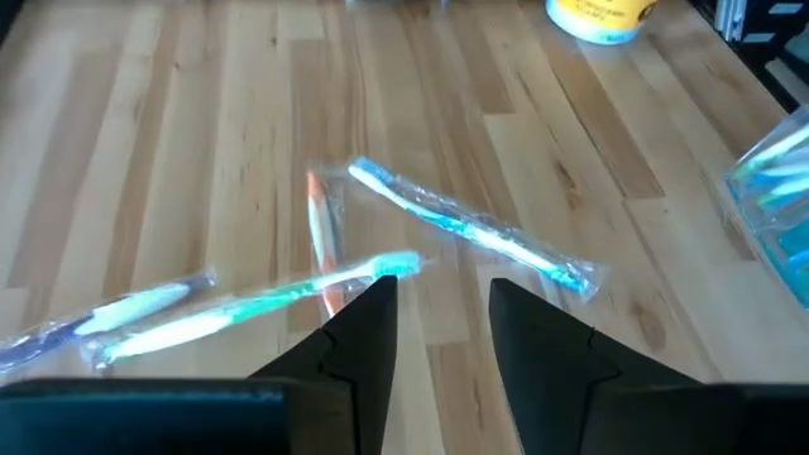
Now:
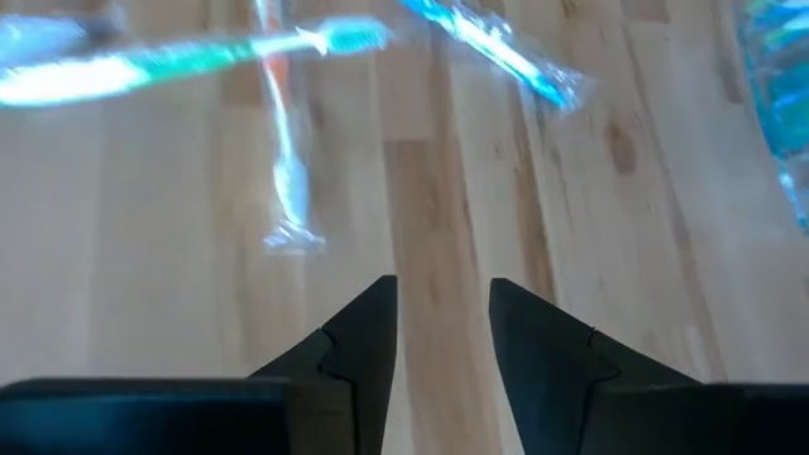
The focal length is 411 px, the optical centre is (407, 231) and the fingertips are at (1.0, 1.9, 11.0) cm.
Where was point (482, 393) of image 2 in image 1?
out of view
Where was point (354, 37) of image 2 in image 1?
[395, 270]
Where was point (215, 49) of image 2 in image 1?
[284, 291]
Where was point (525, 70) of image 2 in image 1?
[543, 266]
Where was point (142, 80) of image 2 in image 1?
[228, 323]
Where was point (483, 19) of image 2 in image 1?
[501, 231]
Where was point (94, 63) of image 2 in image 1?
[194, 316]
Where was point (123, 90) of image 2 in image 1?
[213, 332]
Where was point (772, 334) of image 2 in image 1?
out of view
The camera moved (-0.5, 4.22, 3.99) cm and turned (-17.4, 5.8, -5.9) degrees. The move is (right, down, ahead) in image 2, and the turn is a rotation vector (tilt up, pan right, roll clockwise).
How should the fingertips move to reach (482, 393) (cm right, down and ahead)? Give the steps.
Same point in image 1: out of view, so can't triangulate
Depth ≈ 20.1 cm
Right of the camera = (x - centre x) * depth / focal length = (482 - 407) * 20.1 / 411 = 3.7 cm
Down from the camera = (y - centre y) * depth / focal length = (393 - 231) * 20.1 / 411 = 7.9 cm
From the fingertips = (right, down, depth) - fingertips = (3.7, 7.9, 20.1) - (1.0, 1.9, 11.0) = (2.7, 6.0, 9.1) cm
If I closed now, would that point be between the fingertips? no
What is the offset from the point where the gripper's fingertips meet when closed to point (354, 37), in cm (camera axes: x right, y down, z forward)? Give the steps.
Same point in image 1: (395, 270)
Lens distortion: small
With the camera's turn undone = (395, 270) rotated by (17.4, -5.8, 5.9) degrees = (355, 140)
Parallax in y = 140 - 37 = 103 px
Pixels from centre = 140 - 231 = -91 px
Depth = (focal length * move down - pixels from centre * move ahead) / parallax = (411 * 4.22 - (-91) * 3.99) / 103 = (1734.42 - (-363.09)) / 103 = 2097.51 / 103 = 20.4 cm
Right of the camera = (x - centre x) * depth / focal length = (354 - 407) * 20.4 / 411 = -2.6 cm
Down from the camera = (y - centre y) * depth / focal length = (37 - 231) * 20.4 / 411 = -9.6 cm
From the fingertips = (right, down, depth) - fingertips = (-2.6, -9.6, 20.4) - (1.0, 1.9, 11.0) = (-3.6, -11.5, 9.4) cm
If I closed now, would that point be between the fingertips? no
